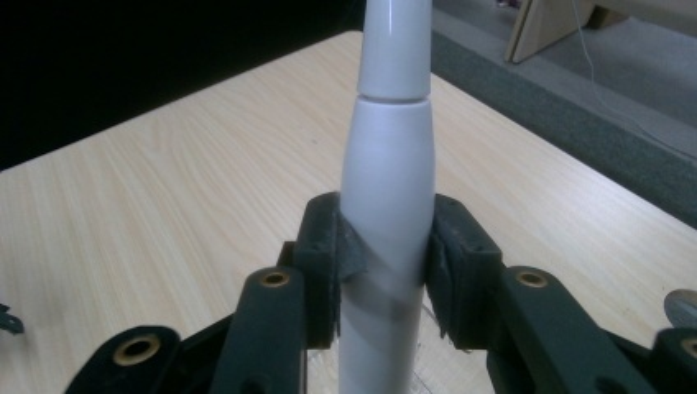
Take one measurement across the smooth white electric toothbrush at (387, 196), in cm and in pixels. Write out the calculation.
Physical size ≈ 2.3 cm
Endpoints: (341, 196), (433, 197)
Size in pixels = sqrt((433 - 341)^2 + (197 - 196)^2) = 92 px
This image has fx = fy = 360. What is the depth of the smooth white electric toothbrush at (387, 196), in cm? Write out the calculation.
Depth = focal length * physical size / size in pixels = 360 * 2.3 / 92 = 9.0 cm
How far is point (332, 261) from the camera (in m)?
0.073
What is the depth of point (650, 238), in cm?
31.9
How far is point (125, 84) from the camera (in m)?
0.533
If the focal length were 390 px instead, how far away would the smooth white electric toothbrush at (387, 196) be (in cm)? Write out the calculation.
Depth = focal length * physical size / size in pixels = 390 * 2.3 / 92 = 9.7 cm
